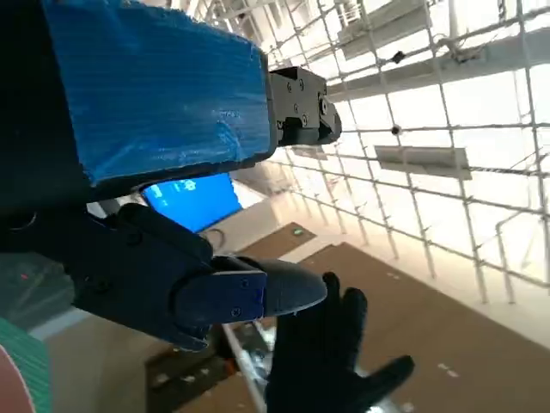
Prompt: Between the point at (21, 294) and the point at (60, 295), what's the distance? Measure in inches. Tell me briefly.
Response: The estimated distance from the point at (60, 295) to the point at (21, 294) is 5.4 in.

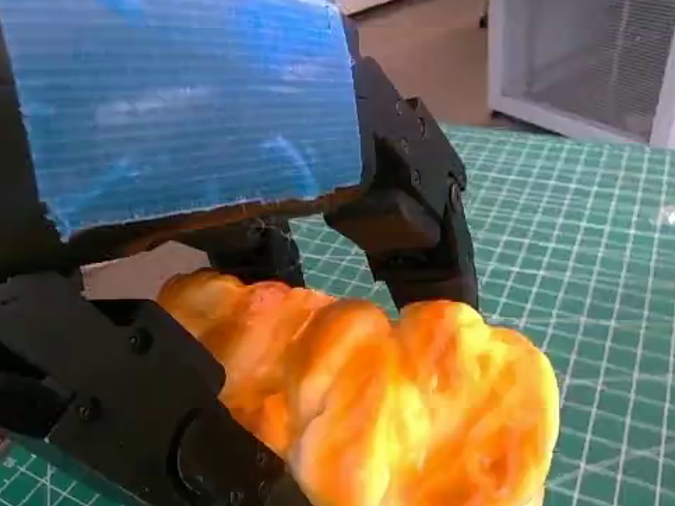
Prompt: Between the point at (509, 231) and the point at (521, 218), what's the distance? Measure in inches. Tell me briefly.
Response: The estimated distance from the point at (521, 218) to the point at (509, 231) is 0.4 in.

